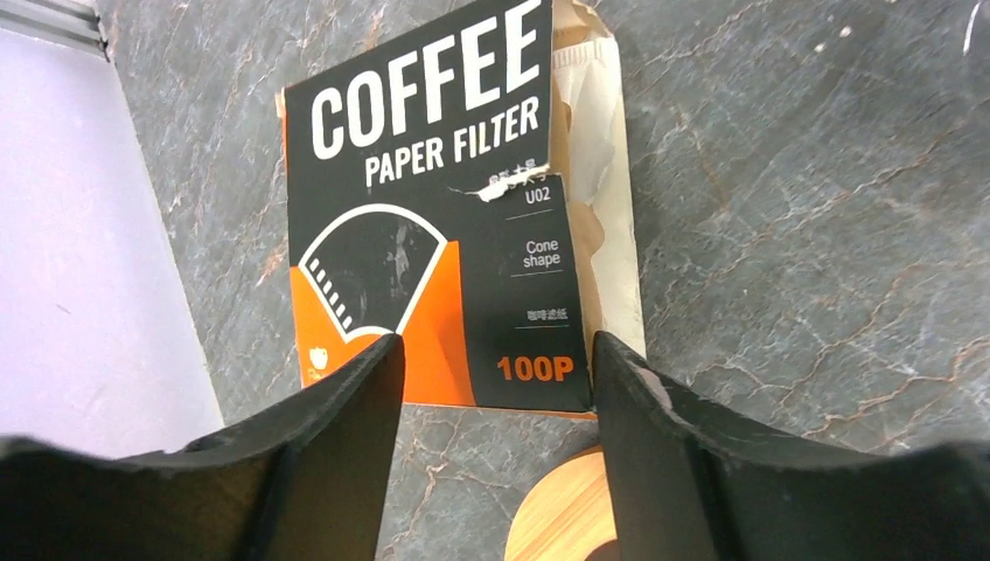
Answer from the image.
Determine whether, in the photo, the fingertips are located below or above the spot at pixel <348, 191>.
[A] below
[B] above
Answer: A
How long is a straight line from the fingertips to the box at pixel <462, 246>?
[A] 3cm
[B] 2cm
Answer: A
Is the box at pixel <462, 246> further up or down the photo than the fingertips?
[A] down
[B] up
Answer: B
